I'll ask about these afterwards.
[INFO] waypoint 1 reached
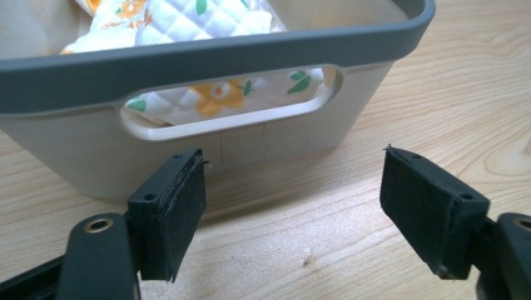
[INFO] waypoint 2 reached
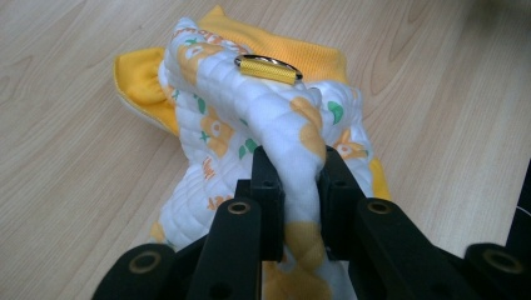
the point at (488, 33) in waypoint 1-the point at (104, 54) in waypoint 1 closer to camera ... the point at (104, 54) in waypoint 1
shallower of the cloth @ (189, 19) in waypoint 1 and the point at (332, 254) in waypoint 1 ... the cloth @ (189, 19) in waypoint 1
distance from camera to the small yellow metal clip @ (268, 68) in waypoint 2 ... 10.0 cm
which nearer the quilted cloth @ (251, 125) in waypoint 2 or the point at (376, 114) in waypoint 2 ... the quilted cloth @ (251, 125) in waypoint 2
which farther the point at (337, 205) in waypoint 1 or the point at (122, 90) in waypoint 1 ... the point at (337, 205) in waypoint 1
